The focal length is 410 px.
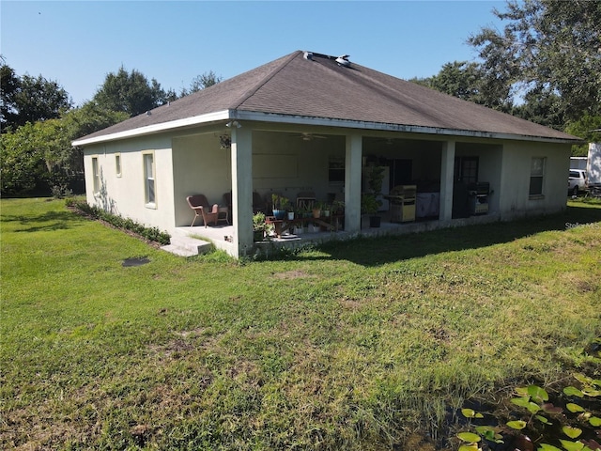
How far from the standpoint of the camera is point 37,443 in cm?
280

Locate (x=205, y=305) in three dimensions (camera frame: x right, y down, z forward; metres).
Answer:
(-1.24, 1.04, 5.28)

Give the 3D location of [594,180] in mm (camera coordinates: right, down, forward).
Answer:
(16587, -2513, 22859)

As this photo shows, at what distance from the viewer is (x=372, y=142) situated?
13.3 meters

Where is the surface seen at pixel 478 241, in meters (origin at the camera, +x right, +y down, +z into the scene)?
(4.14, 0.38, 9.45)

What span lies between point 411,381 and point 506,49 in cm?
2235

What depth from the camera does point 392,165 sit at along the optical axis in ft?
47.7

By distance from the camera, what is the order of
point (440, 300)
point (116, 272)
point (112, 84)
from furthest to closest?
point (112, 84) > point (116, 272) > point (440, 300)

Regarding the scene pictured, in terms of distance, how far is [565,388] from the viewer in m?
3.72

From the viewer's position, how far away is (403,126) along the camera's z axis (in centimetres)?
905

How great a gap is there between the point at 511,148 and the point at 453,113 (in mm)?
2141

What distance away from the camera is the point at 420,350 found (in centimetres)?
422

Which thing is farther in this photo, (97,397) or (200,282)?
(200,282)

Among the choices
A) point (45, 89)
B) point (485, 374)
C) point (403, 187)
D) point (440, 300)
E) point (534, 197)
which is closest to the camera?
point (485, 374)

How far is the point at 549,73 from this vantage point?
1719cm

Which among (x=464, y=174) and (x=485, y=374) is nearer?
(x=485, y=374)

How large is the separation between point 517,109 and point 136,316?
40745 mm

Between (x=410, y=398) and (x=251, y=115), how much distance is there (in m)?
5.14

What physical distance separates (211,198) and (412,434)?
8327 millimetres

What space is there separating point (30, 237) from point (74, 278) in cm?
518

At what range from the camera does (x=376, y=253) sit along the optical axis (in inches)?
318

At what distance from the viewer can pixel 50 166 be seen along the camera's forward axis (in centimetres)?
2638

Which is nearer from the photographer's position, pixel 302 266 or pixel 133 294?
pixel 133 294
